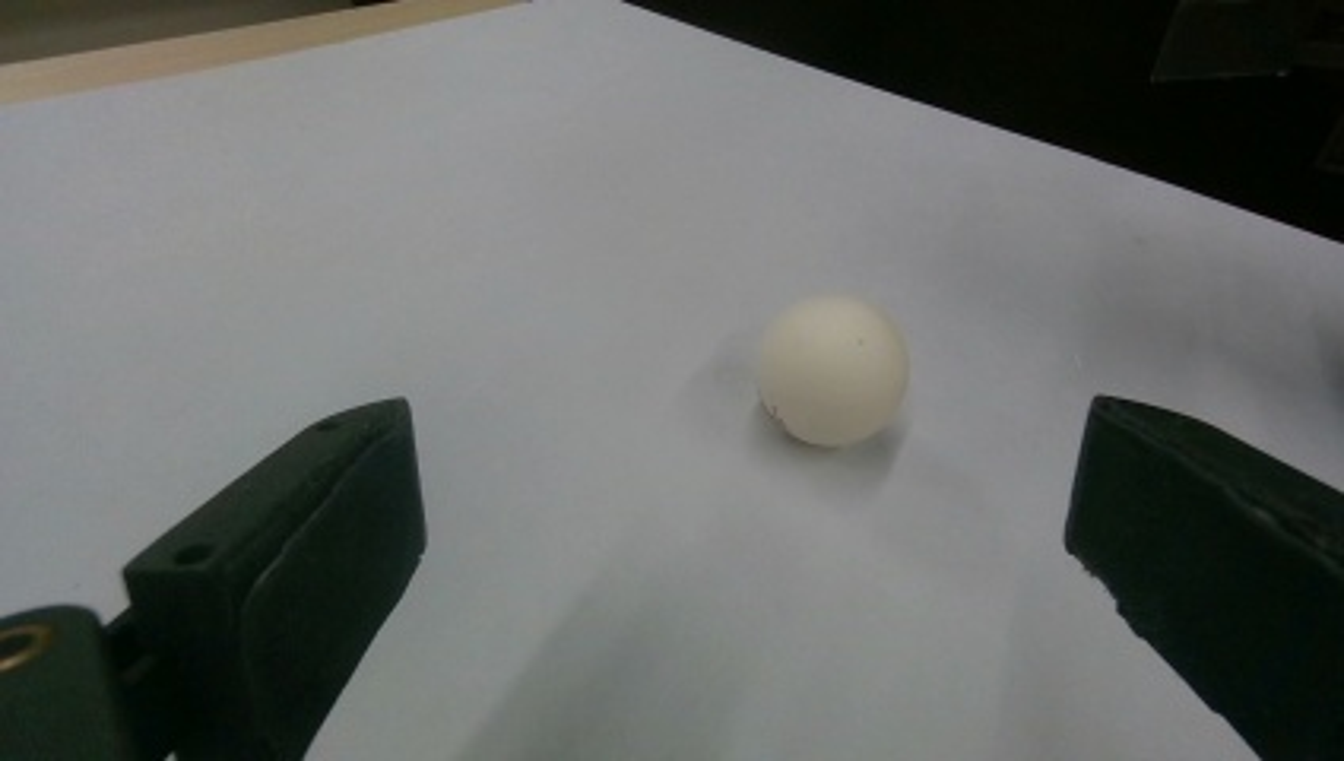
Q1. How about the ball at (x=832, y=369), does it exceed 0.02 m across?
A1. Yep

